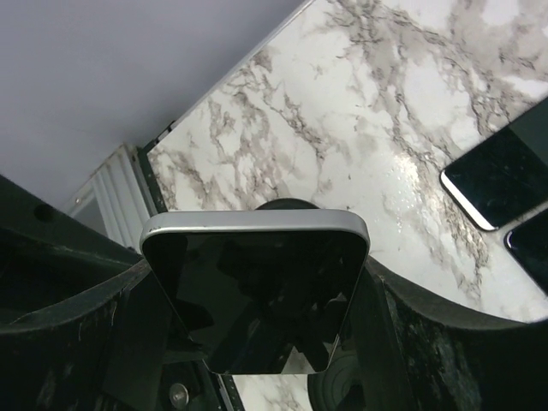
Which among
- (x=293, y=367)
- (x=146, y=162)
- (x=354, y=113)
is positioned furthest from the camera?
(x=146, y=162)

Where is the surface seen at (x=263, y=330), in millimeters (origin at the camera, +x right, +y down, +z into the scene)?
(-6, 52, 143)

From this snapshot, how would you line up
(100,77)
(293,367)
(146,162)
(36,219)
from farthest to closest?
1. (146,162)
2. (100,77)
3. (293,367)
4. (36,219)

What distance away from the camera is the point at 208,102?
47.4cm

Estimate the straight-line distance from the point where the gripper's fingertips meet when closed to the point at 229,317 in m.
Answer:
0.03

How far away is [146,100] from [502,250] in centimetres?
47.7

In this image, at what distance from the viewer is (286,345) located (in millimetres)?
154

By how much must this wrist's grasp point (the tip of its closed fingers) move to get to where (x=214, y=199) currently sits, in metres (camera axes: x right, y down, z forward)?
(-0.075, -0.031, 0.295)

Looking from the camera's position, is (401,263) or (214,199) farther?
(214,199)

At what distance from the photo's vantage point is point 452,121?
32.2 cm

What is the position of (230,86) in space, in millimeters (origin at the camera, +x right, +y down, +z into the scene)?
(-62, -166, 459)

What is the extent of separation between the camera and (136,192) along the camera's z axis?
51.9cm

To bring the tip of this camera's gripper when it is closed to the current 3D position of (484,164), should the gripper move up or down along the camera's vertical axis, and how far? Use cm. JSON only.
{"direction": "up", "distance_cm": 5.8}

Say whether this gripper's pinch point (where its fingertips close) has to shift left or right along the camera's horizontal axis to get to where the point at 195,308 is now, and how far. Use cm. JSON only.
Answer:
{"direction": "left", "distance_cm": 2.5}

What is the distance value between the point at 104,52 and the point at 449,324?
1.526 ft

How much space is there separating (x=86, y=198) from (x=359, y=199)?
1.533ft

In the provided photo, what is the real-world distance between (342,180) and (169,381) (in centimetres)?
33.3

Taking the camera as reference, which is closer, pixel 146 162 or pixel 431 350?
pixel 431 350

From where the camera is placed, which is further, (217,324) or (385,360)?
(217,324)

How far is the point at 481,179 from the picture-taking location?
11.73 inches

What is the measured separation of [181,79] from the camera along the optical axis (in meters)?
0.48

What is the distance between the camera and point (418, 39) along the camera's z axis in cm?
34.9

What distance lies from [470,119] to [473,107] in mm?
12

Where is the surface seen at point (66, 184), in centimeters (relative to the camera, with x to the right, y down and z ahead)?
(-35.5, -3.9, 56.3)

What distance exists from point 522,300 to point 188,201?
0.39 metres

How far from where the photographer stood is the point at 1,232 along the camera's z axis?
12.6 centimetres

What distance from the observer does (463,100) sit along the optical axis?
320 millimetres
